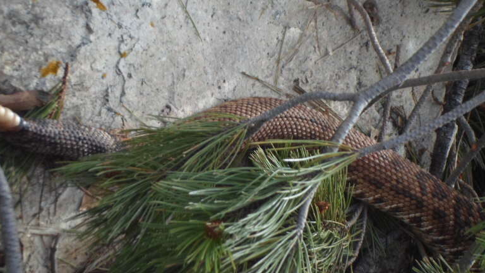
From this vantage point, how far off is the point at (436, 243)?
(A) 26.5cm
(B) 113.7cm
(C) 54.9cm
(C)
what depth is the pine twig near (454, 102) at
(A) 62.8cm
(B) 100.7cm
(A)
what depth is the point at (70, 150) at
(A) 118.4cm
(B) 29.4cm
(C) 74.5cm
(D) 46.8cm
(D)
Can you tell how far the point at (53, 70) is from the camera?
(A) 105.4cm
(B) 48.4cm
(B)
The point at (319, 0) is less than 100cm from camera, true?
(A) Yes
(B) No
(A)
